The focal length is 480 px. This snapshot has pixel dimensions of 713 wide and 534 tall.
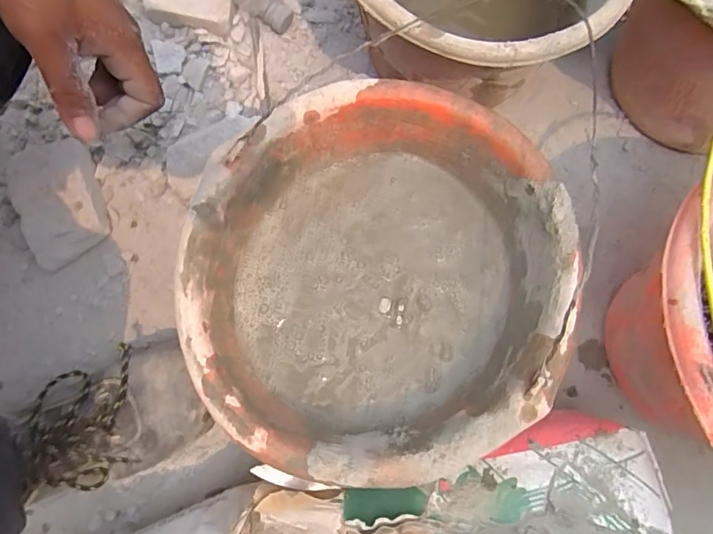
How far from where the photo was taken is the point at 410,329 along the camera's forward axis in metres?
0.395

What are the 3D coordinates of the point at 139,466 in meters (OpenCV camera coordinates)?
(-0.204, 0.187, 0.452)

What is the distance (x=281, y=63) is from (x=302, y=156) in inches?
9.93

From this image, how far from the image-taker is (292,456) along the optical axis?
314mm

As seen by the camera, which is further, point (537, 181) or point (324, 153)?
point (324, 153)

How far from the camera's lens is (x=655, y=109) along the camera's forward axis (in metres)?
0.540

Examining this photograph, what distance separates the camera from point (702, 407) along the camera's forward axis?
31.5cm

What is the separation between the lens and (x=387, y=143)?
1.349 ft

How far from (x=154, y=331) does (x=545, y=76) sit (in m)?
0.544

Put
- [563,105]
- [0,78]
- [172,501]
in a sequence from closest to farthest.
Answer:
[0,78]
[172,501]
[563,105]

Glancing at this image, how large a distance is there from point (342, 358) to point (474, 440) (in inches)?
4.80

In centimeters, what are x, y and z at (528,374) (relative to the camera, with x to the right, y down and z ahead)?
(11.6, 7.3, 32.4)

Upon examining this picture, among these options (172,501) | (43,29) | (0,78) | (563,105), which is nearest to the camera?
(43,29)

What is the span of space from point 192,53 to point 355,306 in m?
0.405

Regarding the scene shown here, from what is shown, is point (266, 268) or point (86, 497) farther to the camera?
point (86, 497)

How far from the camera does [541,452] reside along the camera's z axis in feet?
1.309

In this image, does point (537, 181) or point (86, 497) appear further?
point (86, 497)

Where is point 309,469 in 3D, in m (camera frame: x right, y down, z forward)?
(-0.030, 0.130, 0.310)

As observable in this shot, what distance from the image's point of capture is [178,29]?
0.593 metres

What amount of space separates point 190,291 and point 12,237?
347 mm

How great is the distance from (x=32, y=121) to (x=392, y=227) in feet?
1.521

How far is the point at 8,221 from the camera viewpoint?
541 mm

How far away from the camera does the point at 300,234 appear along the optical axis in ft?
1.349
